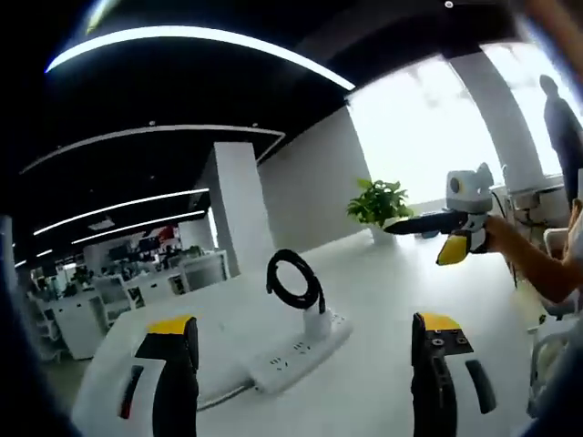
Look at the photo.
Is the spot at pixel 281,175 nearer to the point the photo was taken from than the spot at pixel 170,219?
(a) No
(b) Yes
=> (b)
the depth at the spot at pixel 256,283?
(a) 0.55 meters
(b) 0.39 meters
(c) 1.14 meters
(d) 0.79 meters
=> (d)
Find the distance between the spot at pixel 409,176 and the camera.
(a) 0.92 meters
(b) 1.98 meters
=> (b)
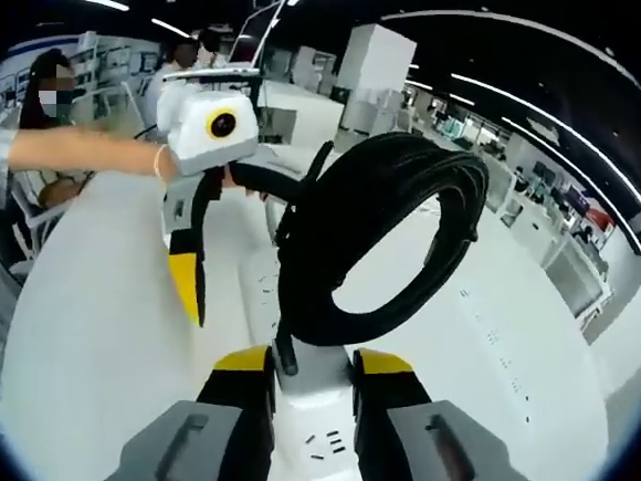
Is the spot at pixel 430,211 nearer to the point the photo was taken from than the spot at pixel 221,347?
(a) Yes
(b) No
=> (b)
the depth at the spot at pixel 490,208?
(a) 11.47 meters
(b) 3.25 meters
(c) 1.73 meters
(d) 6.11 meters
=> (c)
Find the distance between the spot at pixel 291,115 and the camera.
(a) 1.73 meters
(b) 0.95 meters
=> (a)
